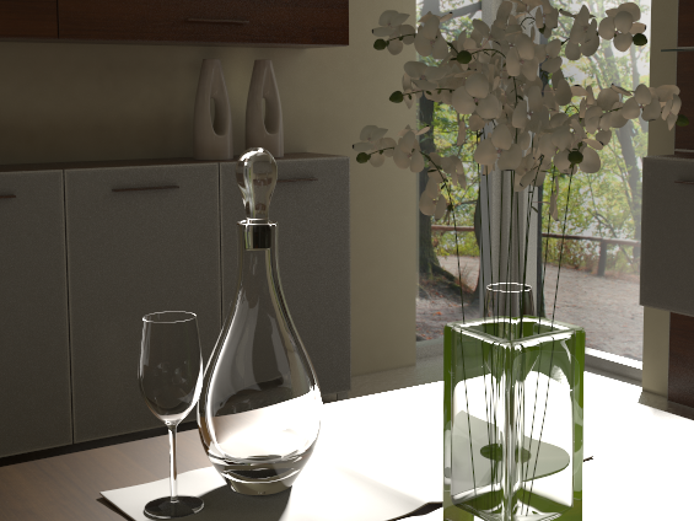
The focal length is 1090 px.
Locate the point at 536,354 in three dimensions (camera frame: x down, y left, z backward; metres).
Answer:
(0.10, -0.19, -1.11)

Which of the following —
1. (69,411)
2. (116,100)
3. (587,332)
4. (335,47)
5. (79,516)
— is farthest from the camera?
(587,332)

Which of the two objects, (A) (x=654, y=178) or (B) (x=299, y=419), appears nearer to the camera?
(B) (x=299, y=419)

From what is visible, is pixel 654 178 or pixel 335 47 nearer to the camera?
pixel 654 178

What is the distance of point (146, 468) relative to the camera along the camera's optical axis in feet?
4.87

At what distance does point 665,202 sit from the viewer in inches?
155

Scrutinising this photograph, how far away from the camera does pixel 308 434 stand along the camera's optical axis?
1.35 m

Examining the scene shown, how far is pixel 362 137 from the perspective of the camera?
3.92ft

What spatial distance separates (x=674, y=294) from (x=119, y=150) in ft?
7.09

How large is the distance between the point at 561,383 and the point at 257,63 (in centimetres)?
332

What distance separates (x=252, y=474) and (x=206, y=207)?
2.80m

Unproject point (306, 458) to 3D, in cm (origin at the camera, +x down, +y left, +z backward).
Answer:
(24, 5, -137)

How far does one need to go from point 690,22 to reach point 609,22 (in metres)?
3.43

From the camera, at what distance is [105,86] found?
4.15 metres

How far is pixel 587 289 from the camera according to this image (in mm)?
5039

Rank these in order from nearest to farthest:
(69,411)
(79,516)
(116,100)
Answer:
(79,516), (69,411), (116,100)

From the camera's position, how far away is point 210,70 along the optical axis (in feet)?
13.6

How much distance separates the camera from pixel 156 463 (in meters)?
1.50

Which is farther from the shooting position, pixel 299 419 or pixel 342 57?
pixel 342 57

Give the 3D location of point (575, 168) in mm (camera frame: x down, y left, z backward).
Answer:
(-97, -243, -1145)

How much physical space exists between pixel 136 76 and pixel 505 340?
3354mm

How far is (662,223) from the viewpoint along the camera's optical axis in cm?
397

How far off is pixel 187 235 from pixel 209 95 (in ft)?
1.81
